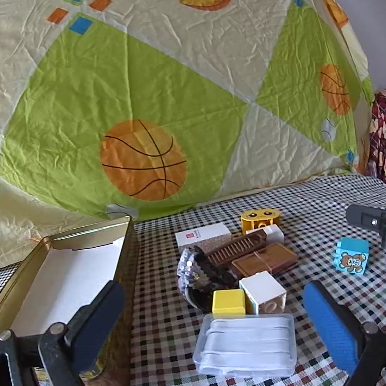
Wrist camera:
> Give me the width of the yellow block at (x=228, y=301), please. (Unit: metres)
0.029 m.
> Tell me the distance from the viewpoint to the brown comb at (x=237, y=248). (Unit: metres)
0.272 m.
